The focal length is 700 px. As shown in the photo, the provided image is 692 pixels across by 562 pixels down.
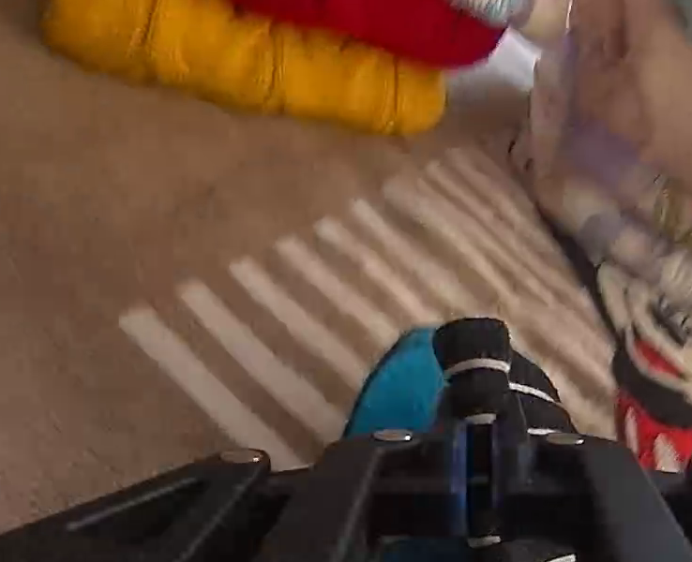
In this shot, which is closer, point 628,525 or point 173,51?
point 628,525

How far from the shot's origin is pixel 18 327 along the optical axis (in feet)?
0.575

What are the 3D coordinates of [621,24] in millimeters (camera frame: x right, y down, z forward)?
(125, -120, 291)

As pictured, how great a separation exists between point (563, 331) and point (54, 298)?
0.202m

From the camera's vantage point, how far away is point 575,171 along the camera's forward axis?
333mm

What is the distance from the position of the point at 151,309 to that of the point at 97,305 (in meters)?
0.017

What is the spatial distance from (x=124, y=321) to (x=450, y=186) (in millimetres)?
182

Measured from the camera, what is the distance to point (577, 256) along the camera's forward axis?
0.341 m

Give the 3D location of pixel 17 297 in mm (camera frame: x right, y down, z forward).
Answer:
(-93, 6, 181)

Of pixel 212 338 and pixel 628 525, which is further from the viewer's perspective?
pixel 212 338

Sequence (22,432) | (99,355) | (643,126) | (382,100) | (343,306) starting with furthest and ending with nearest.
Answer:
(382,100) > (643,126) > (343,306) > (99,355) > (22,432)

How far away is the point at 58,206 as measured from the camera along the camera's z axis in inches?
8.19

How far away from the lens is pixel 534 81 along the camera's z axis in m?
0.463

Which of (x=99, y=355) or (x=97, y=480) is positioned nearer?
(x=97, y=480)

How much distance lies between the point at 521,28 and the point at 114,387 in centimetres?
21.2

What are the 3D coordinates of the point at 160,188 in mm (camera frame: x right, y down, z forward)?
(-65, -31, 236)

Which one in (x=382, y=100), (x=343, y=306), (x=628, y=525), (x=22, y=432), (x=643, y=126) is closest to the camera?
(x=628, y=525)

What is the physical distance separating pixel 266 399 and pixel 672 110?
7.94 inches

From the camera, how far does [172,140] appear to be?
0.838 feet

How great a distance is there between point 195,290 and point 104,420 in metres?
0.056

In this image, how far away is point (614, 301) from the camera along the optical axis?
327mm

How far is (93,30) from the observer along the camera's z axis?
242mm

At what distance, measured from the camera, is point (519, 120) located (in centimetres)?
42.5
